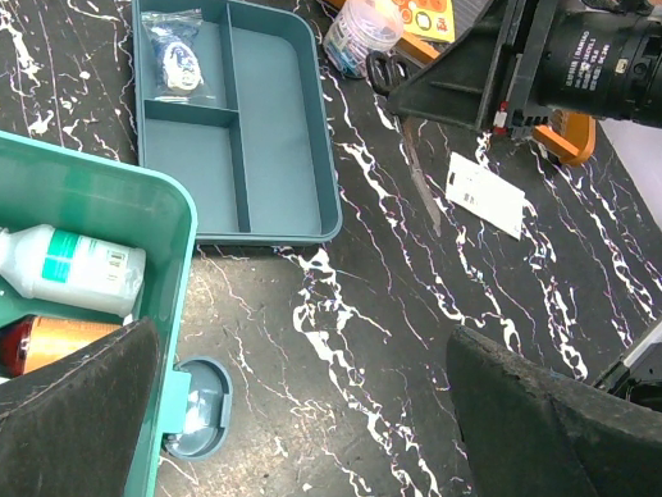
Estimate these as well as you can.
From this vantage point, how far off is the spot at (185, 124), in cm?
39.5 centimeters
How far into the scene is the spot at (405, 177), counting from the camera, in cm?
49.2 centimeters
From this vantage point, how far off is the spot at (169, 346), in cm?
22.2 centimeters
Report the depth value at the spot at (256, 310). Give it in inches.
14.9 inches
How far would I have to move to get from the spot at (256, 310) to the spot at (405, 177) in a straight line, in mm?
206 millimeters
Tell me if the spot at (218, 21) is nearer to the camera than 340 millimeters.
no
